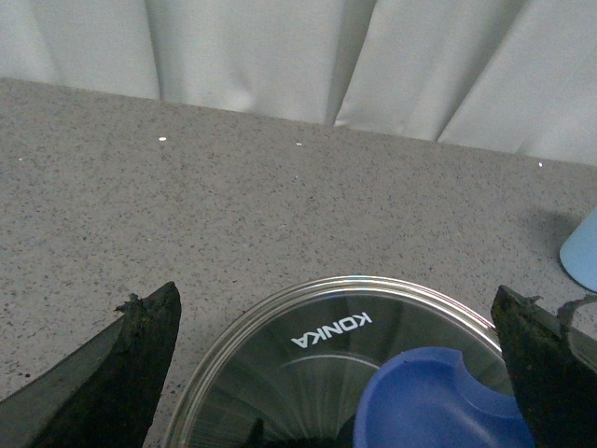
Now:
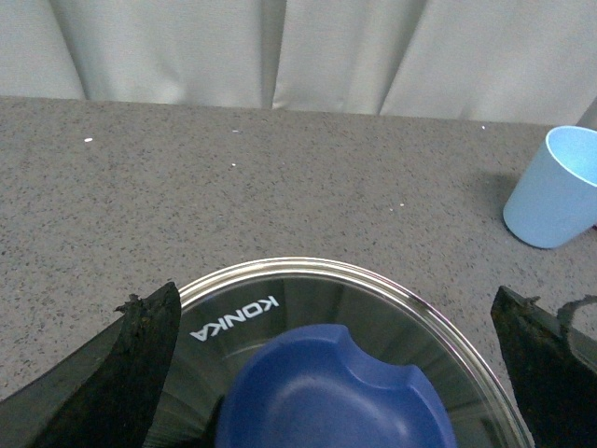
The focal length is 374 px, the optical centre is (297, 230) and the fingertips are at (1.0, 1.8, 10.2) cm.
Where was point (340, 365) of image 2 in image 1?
[454, 389]
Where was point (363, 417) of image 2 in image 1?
[475, 440]
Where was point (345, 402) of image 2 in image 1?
[459, 424]
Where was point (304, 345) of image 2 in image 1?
[423, 366]
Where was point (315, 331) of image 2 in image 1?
[433, 353]
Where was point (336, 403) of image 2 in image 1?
[451, 424]
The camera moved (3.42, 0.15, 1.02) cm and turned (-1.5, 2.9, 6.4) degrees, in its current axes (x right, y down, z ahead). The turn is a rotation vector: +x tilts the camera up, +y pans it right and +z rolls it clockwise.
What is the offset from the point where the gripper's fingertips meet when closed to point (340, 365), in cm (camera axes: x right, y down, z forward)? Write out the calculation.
Same point in image 1: (454, 389)
Lens distortion: small
Without the rotation = (454, 389) rotated by (1.5, -2.9, -6.4) degrees = (446, 358)
Shift in x = 446 - 340 = 106 px
Pixels from centre = 446 - 297 = 149 px
Depth = (focal length × move right - pixels from centre × move ahead) / shift = (374 × 3.42 - 149 × 1.02) / 106 = (1279.08 - 151.98) / 106 = 1127.1 / 106 = 10.6 cm
Right of the camera = (x - centre x) × depth / focal length = (340 - 297) × 10.6 / 374 = 1.2 cm
Down from the camera = (y - centre y) × depth / focal length = (365 - 230) × 10.6 / 374 = 3.8 cm
Offset = (right, down, depth) - fingertips = (1.2, 3.8, 10.6) - (1.0, 1.8, 10.2) = (0.2, 2.0, 0.4) cm
If I closed now, would that point be between the fingertips? no
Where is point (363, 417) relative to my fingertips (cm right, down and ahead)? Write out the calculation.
Same point in image 1: (475, 440)
Lens distortion: small
Without the rotation = (475, 440) rotated by (1.5, -2.9, -6.4) degrees = (471, 403)
Shift in x = 471 - 363 = 108 px
Pixels from centre = 471 - 297 = 174 px
Depth = (focal length × move right - pixels from centre × move ahead) / shift = (374 × 3.42 - 174 × 1.02) / 108 = (1279.08 - 177.48) / 108 = 1101.6 / 108 = 10.2 cm
Right of the camera = (x - centre x) × depth / focal length = (363 - 297) × 10.2 / 374 = 1.8 cm
Down from the camera = (y - centre y) × depth / focal length = (417 - 230) × 10.2 / 374 = 5.1 cm
Offset = (right, down, depth) - fingertips = (1.8, 5.1, 10.2) - (1.0, 1.8, 10.2) = (0.8, 3.3, 0.0) cm
If I closed now, would that point be between the fingertips? no
